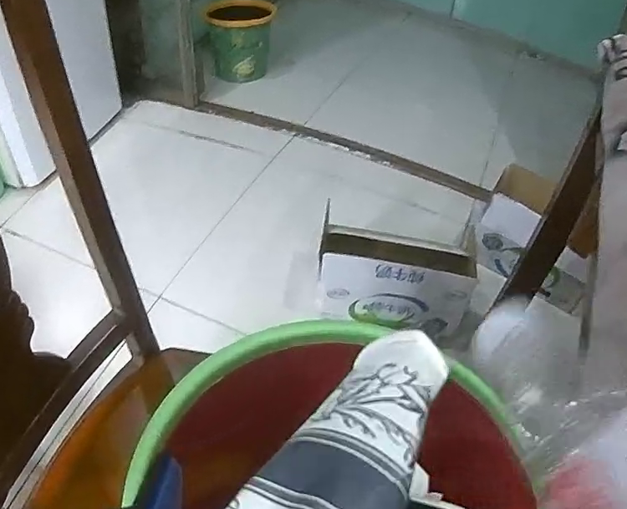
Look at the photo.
Compare the depth of the point at <358, 152> and the point at <250, 254>. Which is farther?
Answer: The point at <358, 152>.
Compare the depth of the point at <0, 198> and the point at <399, 0>. Which is farther?
Answer: The point at <399, 0>.
Compare the depth of the point at <439, 147> and the point at <562, 276>. Which is farther?
Answer: The point at <439, 147>.
How far away does the point at <140, 17> sit from the point where this was shot?
Answer: 154 cm.
How much is the distance from the point at <0, 198> to the point at <358, 152>?
Answer: 112 cm.
